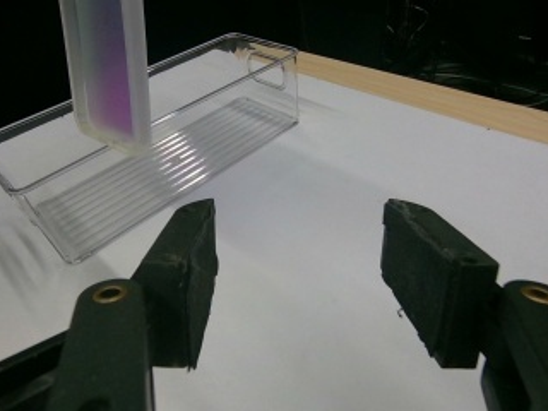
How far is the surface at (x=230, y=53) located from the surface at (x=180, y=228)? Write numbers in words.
Fourteen inches
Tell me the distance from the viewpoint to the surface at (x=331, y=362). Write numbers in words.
Eight inches
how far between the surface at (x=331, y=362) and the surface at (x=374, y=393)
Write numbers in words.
One inch
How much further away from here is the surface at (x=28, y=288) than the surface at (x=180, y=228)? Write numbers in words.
Seven inches
